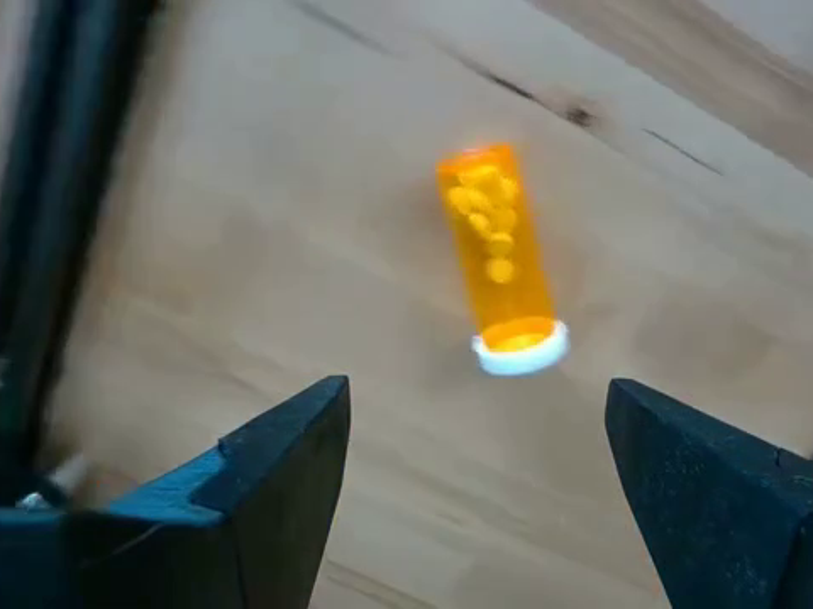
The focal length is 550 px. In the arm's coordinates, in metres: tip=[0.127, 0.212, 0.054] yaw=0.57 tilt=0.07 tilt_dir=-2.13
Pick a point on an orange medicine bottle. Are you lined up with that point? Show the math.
Orange medicine bottle: at (495, 271)
Going straight down, the gripper lands at: (485, 298)
Gap right in the picture ≈ 0.003 m
Gap up in the picture ≈ 0.008 m
Picture right, in the arm's axes = (cos(yaw), sin(yaw)) = (cos(0.57), sin(0.57)) = (0.842, 0.540)
Picture up, in the arm's axes = (-sin(yaw), cos(yaw)) = (-0.540, 0.842)
Move = gap right × picture right + gap up × picture up = 0.003 × (0.842, 0.540) + 0.008 × (-0.540, 0.842) = (-0.002, 0.008) m
Target = tip + move = (0.127, 0.212) + (-0.002, 0.008) = (0.125, 0.220) m
Distance to move = √((-0.002)² + 0.008²) = 0.008 m
Lined up (within 0.02 m)? 0.008 < 0.02, so yes
